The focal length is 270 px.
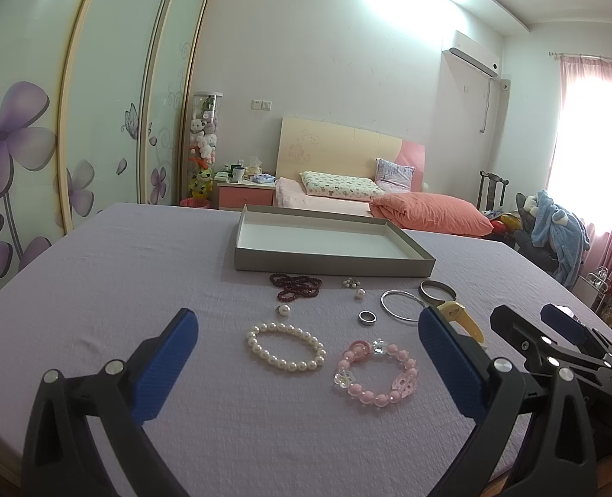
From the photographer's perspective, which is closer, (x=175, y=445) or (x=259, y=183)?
(x=175, y=445)

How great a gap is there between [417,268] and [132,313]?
0.418 m

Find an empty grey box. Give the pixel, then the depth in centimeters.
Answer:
(327,262), 38.2 centimeters

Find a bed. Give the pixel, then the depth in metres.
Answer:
(318, 201), 1.879 metres

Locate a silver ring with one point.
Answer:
[366, 316]

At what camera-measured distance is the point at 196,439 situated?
14.5 centimetres

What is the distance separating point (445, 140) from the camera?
250.6 cm

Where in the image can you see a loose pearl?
(282,309)

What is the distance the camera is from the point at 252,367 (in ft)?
0.729

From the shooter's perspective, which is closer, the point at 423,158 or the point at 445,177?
the point at 423,158

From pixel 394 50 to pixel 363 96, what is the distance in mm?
651

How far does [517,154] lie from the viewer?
221.5cm

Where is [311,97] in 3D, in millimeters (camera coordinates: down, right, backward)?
(-1359, 46, -2132)

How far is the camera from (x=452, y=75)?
218.1 centimetres

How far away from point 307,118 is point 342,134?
345mm

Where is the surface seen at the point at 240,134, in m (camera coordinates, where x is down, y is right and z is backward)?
(-1.010, -0.589, -2.170)

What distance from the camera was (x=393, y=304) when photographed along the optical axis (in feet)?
1.138

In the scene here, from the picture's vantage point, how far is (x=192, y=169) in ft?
6.657

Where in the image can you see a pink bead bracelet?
(375, 372)

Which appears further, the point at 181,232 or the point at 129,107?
the point at 129,107

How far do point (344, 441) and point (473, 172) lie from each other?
346.6 cm

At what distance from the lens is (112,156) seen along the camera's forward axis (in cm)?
99.6

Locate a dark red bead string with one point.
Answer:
(295, 286)
